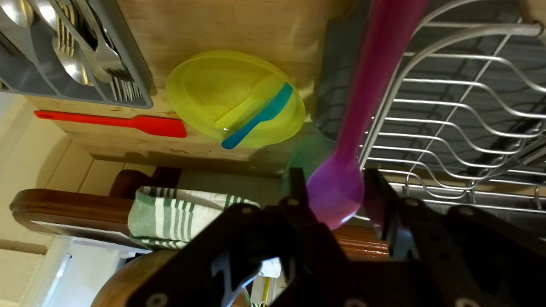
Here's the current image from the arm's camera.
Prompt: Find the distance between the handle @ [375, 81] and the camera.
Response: Approximately 126 mm

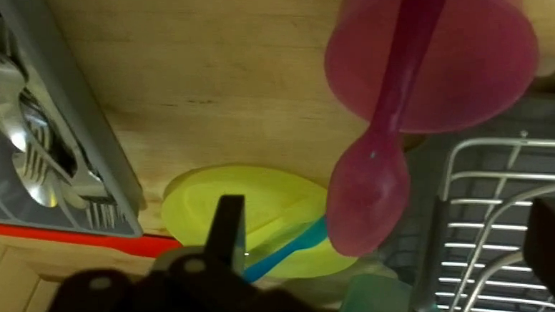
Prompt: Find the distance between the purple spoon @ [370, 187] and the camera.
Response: Approximately 201 mm

